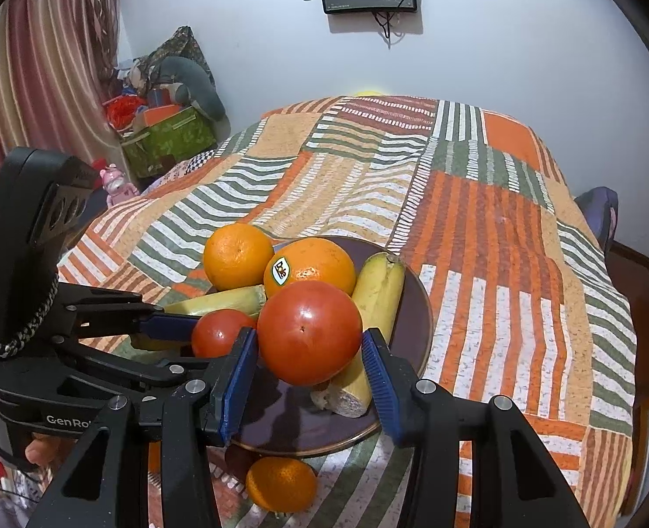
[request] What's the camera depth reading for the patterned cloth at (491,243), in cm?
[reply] 23.0
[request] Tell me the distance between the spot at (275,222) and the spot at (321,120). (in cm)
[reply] 26.0
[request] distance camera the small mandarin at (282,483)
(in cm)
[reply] 9.9
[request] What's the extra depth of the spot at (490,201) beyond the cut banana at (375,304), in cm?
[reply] 12.4
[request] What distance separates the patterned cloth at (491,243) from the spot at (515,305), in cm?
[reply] 7.2
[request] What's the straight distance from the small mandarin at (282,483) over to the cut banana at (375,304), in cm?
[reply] 11.6
